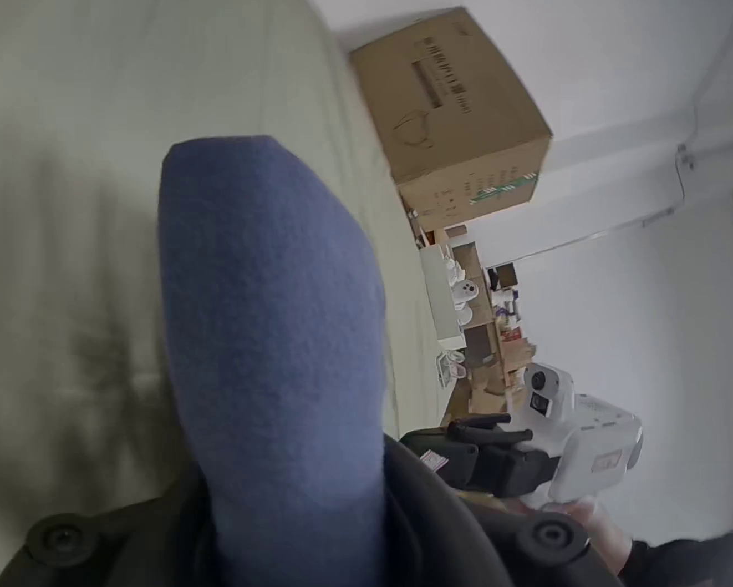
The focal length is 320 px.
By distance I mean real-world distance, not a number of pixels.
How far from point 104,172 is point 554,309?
3.729 meters

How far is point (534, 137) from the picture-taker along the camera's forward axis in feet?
2.432

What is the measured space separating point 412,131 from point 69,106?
3.052ft

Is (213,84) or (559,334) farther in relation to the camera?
(559,334)

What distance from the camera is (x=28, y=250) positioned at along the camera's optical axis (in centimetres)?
5.4

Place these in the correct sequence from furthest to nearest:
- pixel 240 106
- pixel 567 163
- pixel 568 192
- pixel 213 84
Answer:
pixel 568 192 → pixel 567 163 → pixel 240 106 → pixel 213 84

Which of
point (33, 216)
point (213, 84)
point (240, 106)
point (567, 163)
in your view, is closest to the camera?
point (33, 216)

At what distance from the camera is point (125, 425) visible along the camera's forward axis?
2.94 inches

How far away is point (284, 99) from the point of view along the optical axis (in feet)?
0.855

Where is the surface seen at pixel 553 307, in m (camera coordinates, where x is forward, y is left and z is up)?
(3.112, -2.056, -0.155)

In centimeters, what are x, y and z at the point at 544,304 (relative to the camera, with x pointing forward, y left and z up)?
(314.2, -195.5, -12.5)

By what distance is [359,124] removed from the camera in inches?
23.84

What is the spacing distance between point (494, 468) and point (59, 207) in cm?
29.6

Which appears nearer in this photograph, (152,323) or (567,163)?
(152,323)

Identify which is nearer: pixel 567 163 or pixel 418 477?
pixel 418 477

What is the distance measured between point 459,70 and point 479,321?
4.851 ft

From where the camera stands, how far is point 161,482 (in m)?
0.080

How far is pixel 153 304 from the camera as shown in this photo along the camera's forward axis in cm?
9.7

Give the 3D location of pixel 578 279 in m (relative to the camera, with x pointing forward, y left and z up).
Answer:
(3.046, -2.360, 0.129)

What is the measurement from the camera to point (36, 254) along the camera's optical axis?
5.7 cm

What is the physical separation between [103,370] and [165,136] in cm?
11.1

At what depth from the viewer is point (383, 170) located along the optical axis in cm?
71.9
